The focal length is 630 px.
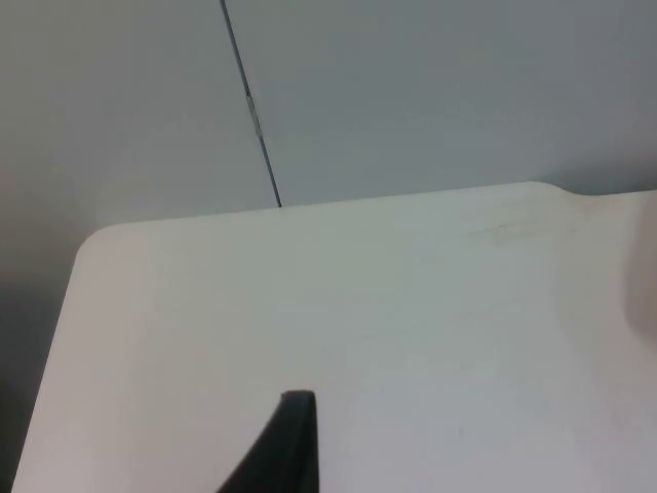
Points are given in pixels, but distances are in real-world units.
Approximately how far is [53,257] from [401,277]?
1.318 ft

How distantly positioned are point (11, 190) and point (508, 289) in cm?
49.1

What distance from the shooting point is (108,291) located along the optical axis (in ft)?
2.073

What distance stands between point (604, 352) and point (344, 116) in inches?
11.92

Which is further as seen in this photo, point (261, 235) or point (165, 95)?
point (261, 235)

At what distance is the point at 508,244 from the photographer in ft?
2.017

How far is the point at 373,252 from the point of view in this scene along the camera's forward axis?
0.627 meters

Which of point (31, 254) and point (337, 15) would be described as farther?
point (31, 254)

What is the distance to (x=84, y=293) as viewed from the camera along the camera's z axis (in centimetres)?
63.4

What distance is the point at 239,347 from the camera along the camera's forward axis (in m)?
0.573

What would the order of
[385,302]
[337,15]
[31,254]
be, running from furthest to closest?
[31,254] > [385,302] > [337,15]

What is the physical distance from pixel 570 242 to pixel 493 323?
12.1 centimetres

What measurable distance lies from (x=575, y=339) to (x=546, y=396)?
0.206 ft

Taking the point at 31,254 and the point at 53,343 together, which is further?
the point at 31,254

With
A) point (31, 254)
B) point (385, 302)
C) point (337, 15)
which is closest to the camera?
point (337, 15)

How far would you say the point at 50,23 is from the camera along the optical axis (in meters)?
0.477

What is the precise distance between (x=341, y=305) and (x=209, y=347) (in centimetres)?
12.7

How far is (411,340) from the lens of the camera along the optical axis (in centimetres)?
55.9

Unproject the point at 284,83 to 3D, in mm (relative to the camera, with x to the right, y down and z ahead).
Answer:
(-40, -148, 537)

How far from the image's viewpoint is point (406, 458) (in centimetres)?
49.3

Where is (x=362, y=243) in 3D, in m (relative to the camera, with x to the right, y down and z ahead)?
(0.031, -0.014, 0.635)

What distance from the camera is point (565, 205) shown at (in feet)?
2.095

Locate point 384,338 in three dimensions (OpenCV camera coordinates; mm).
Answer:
(47, 72, 564)
